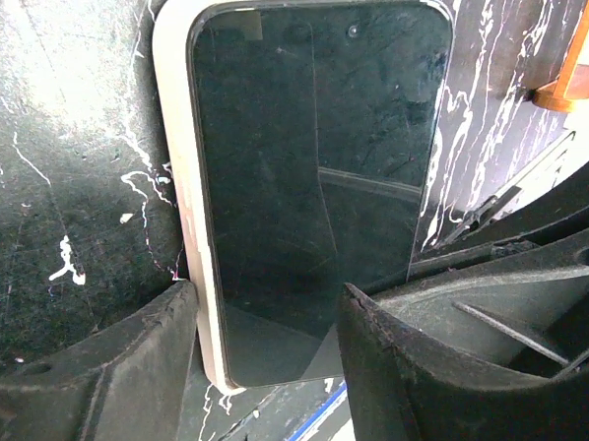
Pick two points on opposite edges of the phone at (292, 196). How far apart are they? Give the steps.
Actual span ≈ 8.0 cm
Edges: (177, 196), (422, 197)
Apparent span = √((422 − 177)² + (197 − 196)²) = 245 px
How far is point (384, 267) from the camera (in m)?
0.156
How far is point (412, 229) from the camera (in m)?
0.150
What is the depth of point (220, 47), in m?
0.105
